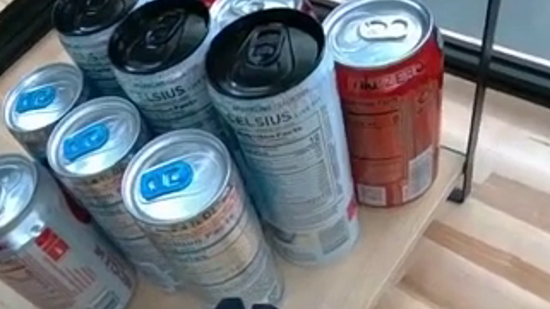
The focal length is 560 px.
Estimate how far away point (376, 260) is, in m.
0.34
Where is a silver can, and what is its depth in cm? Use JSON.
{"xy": [184, 193], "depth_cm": 24.3}
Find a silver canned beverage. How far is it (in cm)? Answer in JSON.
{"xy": [35, 242], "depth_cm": 29.1}
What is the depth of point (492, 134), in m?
0.41
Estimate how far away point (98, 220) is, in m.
0.30
